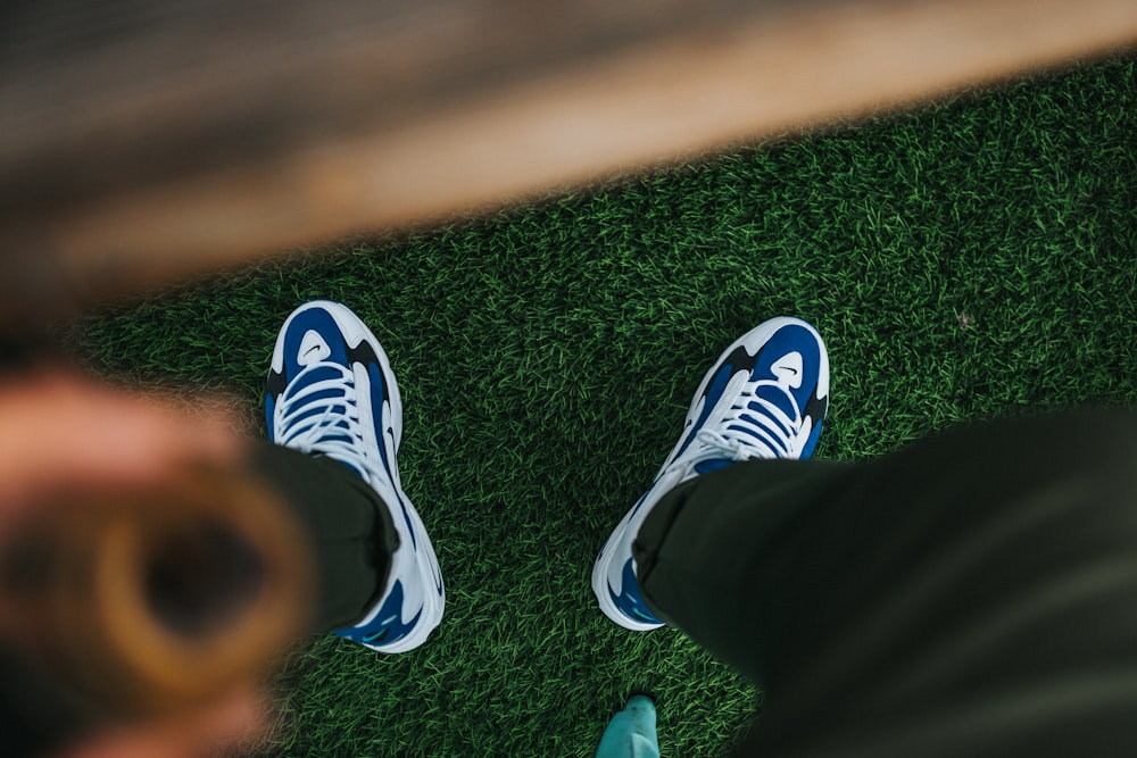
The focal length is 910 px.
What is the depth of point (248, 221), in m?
0.72
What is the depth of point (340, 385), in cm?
73.2
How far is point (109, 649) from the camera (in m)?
0.37
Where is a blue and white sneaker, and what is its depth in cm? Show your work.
Position in the image: (364, 440)
Endpoints: (306, 303), (418, 644)
Apparent size = √((418 − 306)² + (644 − 303)²) = 359 px
Real size ≈ 28.5 cm
Depth = focal length × real size / apparent size = 910 × 28.5 / 359 = 72.2 cm
